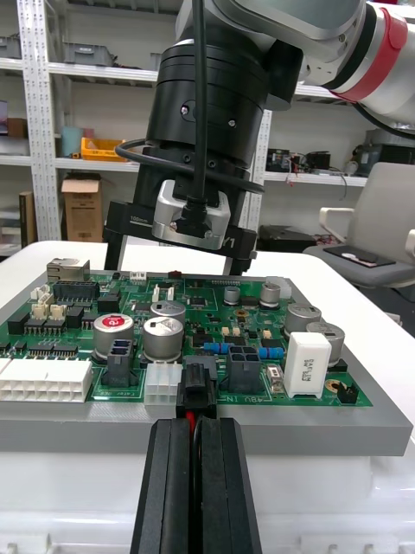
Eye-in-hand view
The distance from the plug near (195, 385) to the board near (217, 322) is 9 cm.
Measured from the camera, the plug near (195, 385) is 12 cm away.
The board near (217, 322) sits 21 cm from the camera.
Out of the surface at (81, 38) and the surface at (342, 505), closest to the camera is the surface at (342, 505).
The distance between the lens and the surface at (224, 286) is 26 cm.
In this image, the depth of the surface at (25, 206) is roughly 233 cm.
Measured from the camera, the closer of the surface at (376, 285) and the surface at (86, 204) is the surface at (376, 285).
